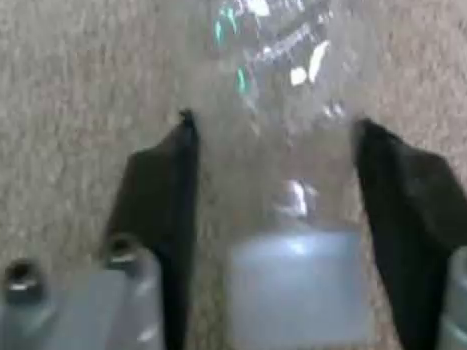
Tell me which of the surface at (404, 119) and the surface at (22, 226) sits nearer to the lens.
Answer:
The surface at (22, 226).
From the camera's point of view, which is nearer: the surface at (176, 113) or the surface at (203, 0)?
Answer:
The surface at (203, 0).
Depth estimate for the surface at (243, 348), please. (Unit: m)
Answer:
0.118 metres.
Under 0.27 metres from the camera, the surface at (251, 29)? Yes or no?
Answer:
Yes.
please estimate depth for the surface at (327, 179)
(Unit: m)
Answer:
0.123 metres.
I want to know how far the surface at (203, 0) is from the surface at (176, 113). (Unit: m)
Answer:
0.030 metres.
